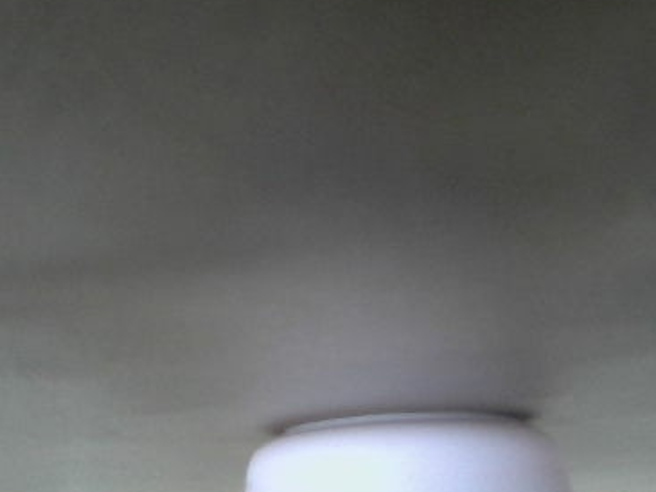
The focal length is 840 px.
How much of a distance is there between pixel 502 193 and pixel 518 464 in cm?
7.0

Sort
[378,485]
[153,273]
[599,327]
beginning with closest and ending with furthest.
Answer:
[153,273] < [599,327] < [378,485]

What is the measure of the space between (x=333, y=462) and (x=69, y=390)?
0.114 ft

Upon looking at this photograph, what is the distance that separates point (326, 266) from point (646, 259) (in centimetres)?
2.5

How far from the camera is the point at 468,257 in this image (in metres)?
0.06

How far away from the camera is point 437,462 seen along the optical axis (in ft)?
0.36

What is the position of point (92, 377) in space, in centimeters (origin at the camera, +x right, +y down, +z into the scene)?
(-2.7, 1.5, 9.6)

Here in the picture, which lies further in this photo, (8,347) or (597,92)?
(8,347)

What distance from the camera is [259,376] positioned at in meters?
0.10

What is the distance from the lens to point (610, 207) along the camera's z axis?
5.5 centimetres

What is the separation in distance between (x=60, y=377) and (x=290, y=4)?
0.233 feet

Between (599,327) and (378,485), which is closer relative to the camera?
(599,327)

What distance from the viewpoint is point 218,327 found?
0.259 ft

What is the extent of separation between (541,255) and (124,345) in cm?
4.2

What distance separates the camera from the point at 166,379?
0.330 feet

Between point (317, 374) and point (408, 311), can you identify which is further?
point (317, 374)

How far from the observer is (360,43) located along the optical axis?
3.6 centimetres

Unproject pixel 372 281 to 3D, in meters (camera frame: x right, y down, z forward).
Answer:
(0.004, 0.003, 0.067)

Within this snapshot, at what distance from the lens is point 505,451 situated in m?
0.11

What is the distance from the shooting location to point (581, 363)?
0.10m

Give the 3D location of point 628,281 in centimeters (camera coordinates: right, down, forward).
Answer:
(2.5, 0.3, 7.1)

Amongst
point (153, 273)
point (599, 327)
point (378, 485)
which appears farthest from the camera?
point (378, 485)

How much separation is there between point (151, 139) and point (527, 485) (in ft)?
0.28
